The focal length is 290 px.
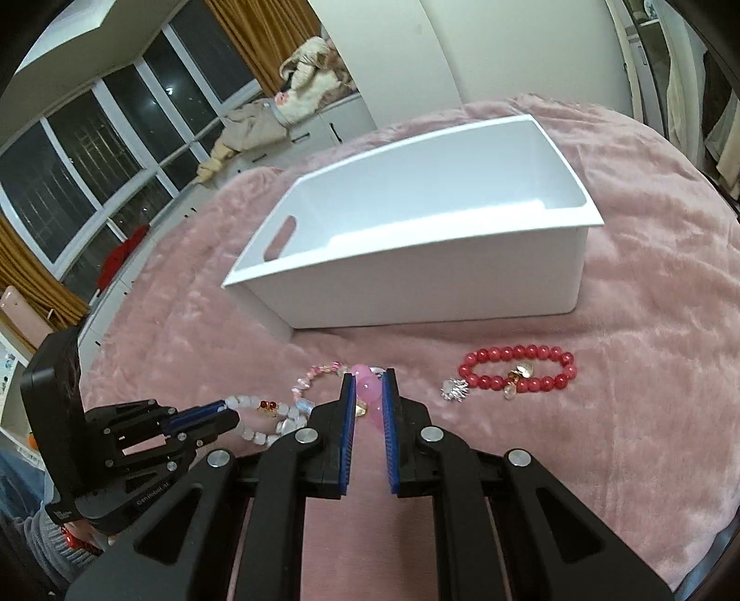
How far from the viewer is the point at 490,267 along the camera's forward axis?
6.26 inches

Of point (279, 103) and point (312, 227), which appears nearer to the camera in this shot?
point (312, 227)

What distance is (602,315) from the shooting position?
0.157m

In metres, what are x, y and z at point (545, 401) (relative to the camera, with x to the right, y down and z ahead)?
(0.111, 0.059, 0.148)

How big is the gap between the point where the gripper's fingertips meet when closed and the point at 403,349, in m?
0.103

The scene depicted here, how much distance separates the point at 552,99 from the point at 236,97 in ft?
7.931

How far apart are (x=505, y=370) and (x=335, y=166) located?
275 millimetres

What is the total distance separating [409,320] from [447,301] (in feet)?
0.144

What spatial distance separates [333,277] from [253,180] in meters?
0.655

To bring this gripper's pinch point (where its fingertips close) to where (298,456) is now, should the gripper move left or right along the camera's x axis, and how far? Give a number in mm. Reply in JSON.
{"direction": "left", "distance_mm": 20}

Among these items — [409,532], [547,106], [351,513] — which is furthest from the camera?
[547,106]

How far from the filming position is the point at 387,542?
0.132 meters

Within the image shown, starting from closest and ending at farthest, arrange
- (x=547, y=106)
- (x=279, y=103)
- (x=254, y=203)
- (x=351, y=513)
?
(x=351, y=513) → (x=547, y=106) → (x=254, y=203) → (x=279, y=103)

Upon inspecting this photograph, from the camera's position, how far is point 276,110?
1.296 metres

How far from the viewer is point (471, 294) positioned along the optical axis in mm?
186

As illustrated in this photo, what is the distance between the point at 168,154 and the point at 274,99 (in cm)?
158.6

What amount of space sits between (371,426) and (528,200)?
274mm

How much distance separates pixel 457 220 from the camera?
297 mm

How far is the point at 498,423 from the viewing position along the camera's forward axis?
0.155 metres

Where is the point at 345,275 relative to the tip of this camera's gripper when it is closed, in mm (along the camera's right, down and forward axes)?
(-18, -59, 69)

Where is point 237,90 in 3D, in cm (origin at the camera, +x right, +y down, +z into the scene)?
(-110.1, -181.4, 167.3)

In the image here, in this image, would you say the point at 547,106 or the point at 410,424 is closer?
the point at 410,424

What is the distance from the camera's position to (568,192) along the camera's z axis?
0.144m

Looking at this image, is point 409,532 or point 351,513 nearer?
point 409,532

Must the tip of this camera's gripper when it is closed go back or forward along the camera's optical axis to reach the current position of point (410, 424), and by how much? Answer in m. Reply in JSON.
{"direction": "back", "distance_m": 0.044}

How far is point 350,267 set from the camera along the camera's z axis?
0.188 meters

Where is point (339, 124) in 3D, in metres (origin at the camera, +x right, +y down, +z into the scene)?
(-0.163, -1.005, 1.327)
